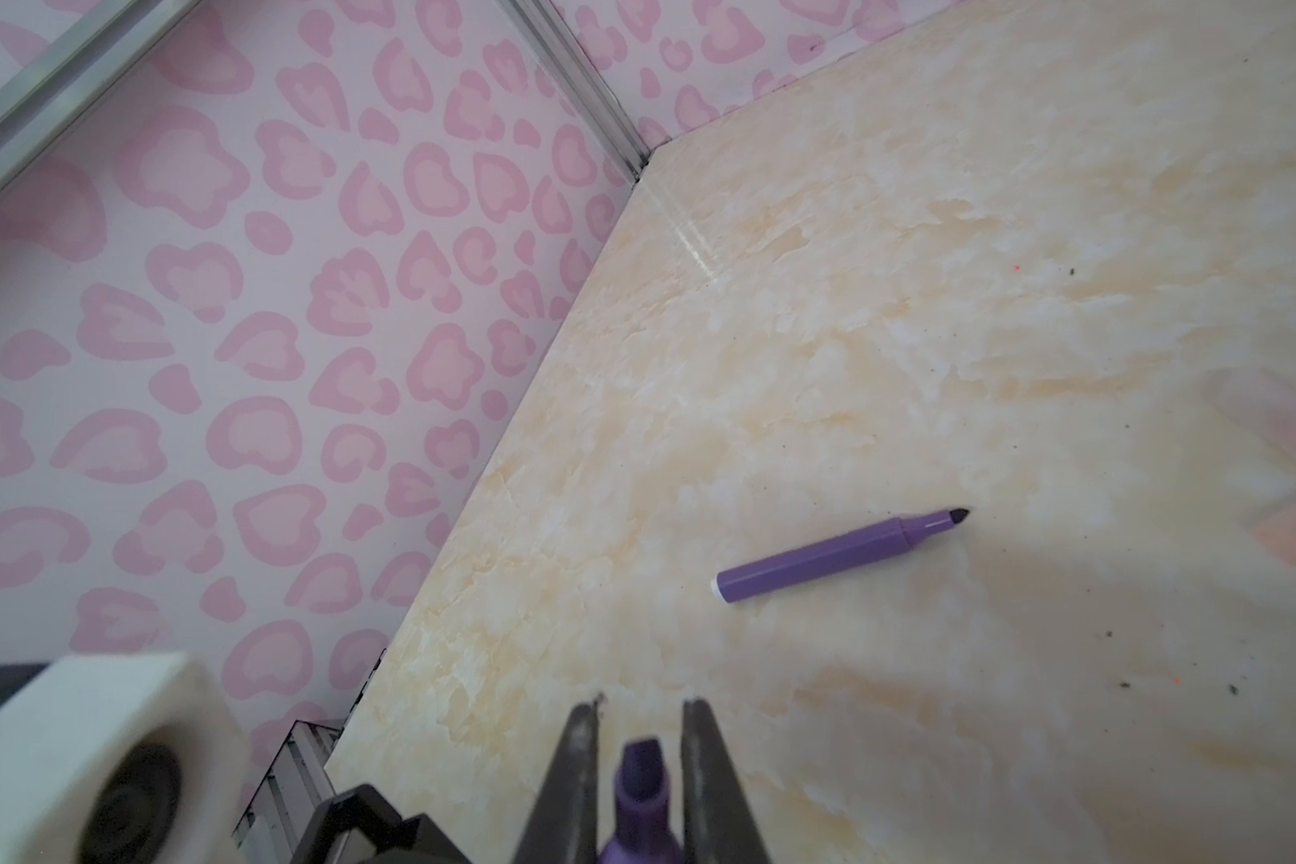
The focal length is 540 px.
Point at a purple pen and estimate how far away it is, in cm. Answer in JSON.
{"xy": [886, 539], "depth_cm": 23.7}
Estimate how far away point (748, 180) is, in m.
0.495
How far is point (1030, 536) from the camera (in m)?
0.214
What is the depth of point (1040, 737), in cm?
18.3
